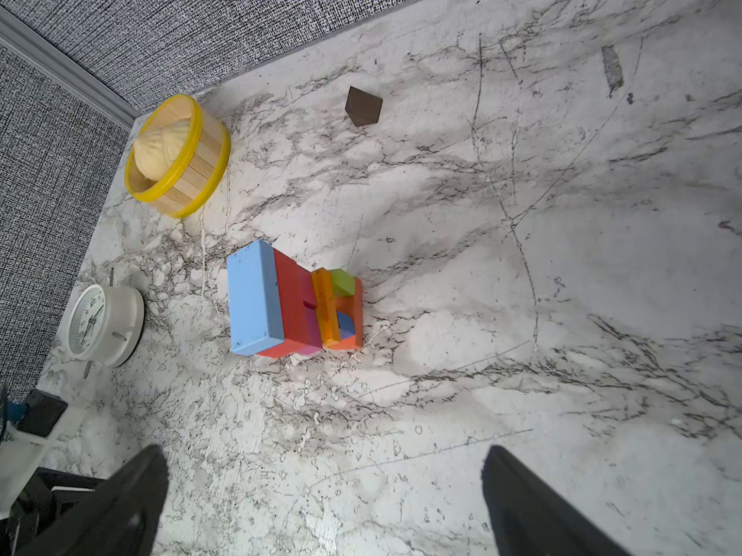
Suppose I flip the picture like a mirror. Where does the light blue bar land relative to the dark brown cube located at (364, 106): left or right?
right
To separate the dark brown cube located at (364, 106) from the gripper, is it good advice to move the dark brown cube located at (364, 106) toward the camera image's right?
yes
Pulled directly away from the camera, would the dark brown cube located at (364, 106) lead the way ahead of the light blue bar?
yes
If the two objects were slid sideways until they lined up along the camera's line of sight, which would be blocked from view, the dark brown cube located at (364, 106) or the light blue bar?
the dark brown cube
Rotate the picture 90 degrees anticlockwise: which edge, top or bottom, is the light blue bar now closer to?
bottom
If this photo were rotated 180 degrees, which would then sit nearer the top edge, the dark brown cube located at (364, 106) or the light blue bar?
the light blue bar
